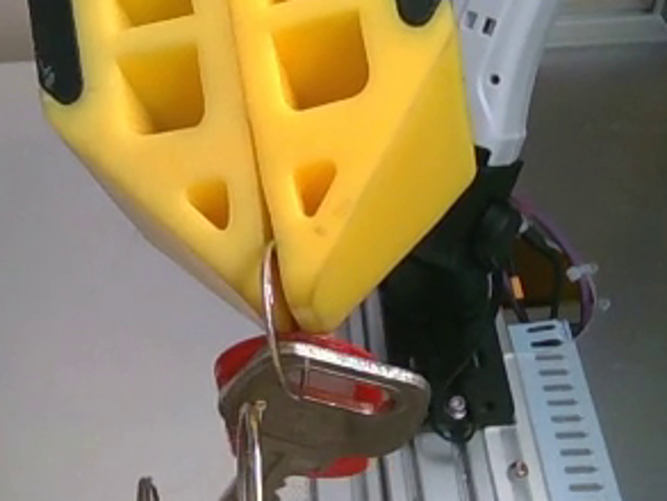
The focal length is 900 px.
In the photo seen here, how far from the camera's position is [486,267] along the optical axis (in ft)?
1.685

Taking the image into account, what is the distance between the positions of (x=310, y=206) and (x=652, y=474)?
1.597ft

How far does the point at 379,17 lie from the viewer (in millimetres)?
102

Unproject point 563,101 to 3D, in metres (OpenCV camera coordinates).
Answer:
(0.183, -0.120, 0.739)

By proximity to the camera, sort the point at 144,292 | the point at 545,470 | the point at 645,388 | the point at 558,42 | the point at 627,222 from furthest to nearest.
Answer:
the point at 558,42 > the point at 627,222 > the point at 144,292 > the point at 645,388 > the point at 545,470

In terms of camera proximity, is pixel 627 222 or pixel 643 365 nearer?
pixel 643 365

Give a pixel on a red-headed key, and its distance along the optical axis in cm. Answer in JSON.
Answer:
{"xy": [324, 392], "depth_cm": 10.8}

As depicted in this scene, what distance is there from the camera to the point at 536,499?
0.521m

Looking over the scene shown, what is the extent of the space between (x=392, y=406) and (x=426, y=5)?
48 millimetres

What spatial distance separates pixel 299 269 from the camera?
3.95 inches

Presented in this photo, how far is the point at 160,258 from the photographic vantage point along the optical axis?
2.072 feet

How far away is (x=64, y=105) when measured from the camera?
0.106 m

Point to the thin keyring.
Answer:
(258, 497)

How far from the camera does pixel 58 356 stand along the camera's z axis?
1.897 feet

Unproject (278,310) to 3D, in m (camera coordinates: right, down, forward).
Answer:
(-0.006, 0.007, 0.103)

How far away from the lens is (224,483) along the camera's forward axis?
524 millimetres

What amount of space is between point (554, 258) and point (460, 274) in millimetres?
119

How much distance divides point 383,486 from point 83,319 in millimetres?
229

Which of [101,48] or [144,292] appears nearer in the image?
[101,48]
